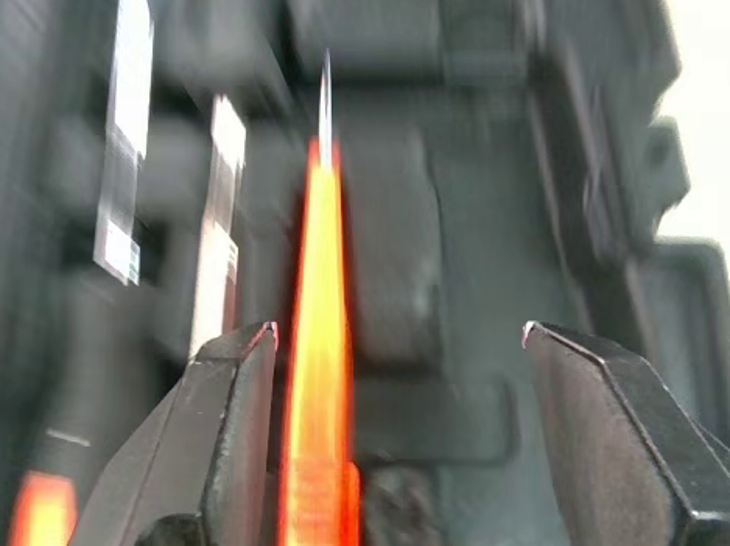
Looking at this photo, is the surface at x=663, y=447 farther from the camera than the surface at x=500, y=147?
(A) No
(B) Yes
(A)
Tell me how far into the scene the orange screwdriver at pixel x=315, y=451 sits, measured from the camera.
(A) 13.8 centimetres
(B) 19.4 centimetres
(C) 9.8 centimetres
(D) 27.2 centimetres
(C)
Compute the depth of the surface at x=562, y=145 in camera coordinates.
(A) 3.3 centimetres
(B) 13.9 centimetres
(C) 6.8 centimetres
(B)
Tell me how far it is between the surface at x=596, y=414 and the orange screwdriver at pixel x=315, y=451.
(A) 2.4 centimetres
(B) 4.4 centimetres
(B)
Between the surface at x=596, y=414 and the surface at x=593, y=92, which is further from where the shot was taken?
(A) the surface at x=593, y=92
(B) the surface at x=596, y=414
(A)
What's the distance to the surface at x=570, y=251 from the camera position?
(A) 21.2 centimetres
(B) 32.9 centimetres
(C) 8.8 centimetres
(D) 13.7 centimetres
(D)
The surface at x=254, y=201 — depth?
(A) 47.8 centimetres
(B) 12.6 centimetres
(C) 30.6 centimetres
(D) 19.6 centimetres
(B)
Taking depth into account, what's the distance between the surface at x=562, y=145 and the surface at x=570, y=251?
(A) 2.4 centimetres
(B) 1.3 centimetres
(A)
